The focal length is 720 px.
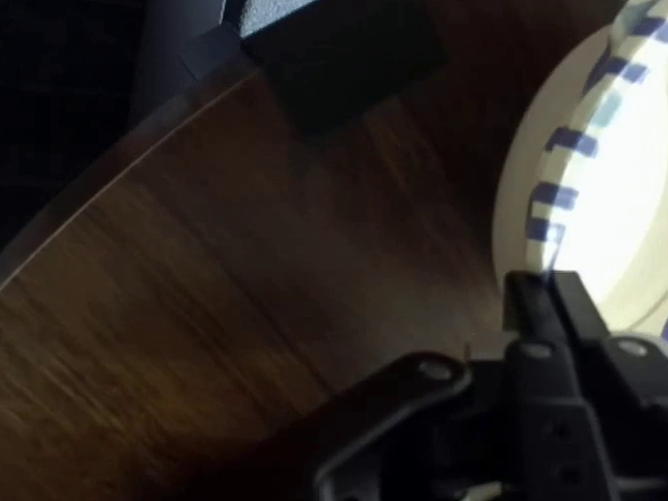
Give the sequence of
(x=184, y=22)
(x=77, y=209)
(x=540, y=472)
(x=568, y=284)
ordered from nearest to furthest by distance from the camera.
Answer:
1. (x=540, y=472)
2. (x=568, y=284)
3. (x=77, y=209)
4. (x=184, y=22)

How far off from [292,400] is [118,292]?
0.230ft

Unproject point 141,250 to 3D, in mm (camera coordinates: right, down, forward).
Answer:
(-52, 0, 206)

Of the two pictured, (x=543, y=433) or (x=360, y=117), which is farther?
(x=360, y=117)

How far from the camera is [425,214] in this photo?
23.3 centimetres

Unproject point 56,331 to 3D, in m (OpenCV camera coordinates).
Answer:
(-0.074, 0.022, 0.208)

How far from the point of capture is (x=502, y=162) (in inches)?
9.26

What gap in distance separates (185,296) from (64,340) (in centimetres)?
3.3

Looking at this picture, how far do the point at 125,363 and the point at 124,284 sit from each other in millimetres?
25

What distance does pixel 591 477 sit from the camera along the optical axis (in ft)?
0.279

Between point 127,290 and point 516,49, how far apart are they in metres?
0.136

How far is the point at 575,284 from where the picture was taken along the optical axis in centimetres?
14.9

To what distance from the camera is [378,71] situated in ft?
0.681

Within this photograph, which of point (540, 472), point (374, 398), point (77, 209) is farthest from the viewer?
point (77, 209)

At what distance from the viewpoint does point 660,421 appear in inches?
3.82

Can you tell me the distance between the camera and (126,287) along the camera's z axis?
0.209 metres

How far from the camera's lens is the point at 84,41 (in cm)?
111.4

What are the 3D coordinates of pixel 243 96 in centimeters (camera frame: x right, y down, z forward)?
(-2.4, -4.2, 19.8)

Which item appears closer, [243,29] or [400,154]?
[400,154]

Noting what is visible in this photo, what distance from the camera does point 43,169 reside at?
3.856ft

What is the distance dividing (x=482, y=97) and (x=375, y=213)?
0.164 ft

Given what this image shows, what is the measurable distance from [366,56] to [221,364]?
0.103 meters

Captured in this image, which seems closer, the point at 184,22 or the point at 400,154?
the point at 400,154
